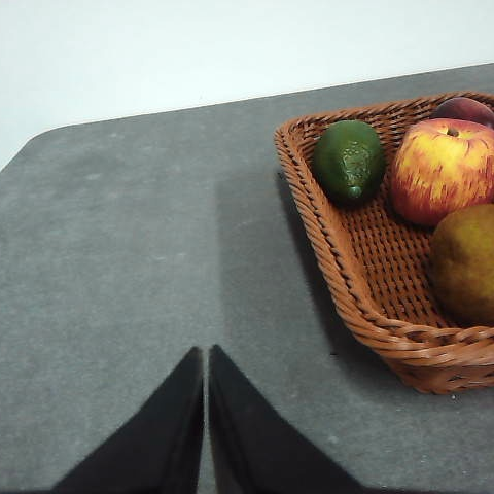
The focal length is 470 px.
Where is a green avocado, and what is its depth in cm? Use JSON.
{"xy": [350, 159], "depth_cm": 35.1}
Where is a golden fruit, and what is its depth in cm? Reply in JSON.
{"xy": [482, 262], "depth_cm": 23.8}
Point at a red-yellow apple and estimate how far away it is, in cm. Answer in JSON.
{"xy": [446, 170], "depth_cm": 29.9}
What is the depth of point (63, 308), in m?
0.339
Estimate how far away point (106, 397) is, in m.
0.265
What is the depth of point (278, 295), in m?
0.316
